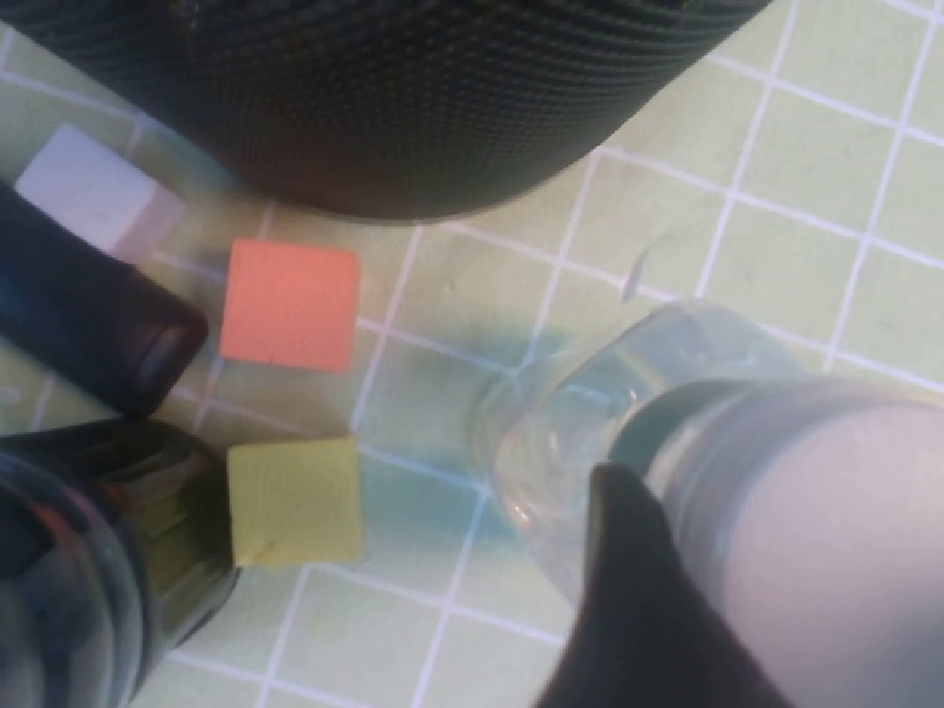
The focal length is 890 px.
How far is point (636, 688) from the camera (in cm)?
6.9
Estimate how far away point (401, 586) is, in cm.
29.9
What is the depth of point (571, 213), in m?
0.303
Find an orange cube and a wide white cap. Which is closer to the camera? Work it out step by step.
Orange cube: at (291, 304), depth ≈ 26.3 cm
Wide white cap: at (857, 545), depth ≈ 8.8 cm
Compare the depths: 8.8 < 26.3
Answer: wide white cap
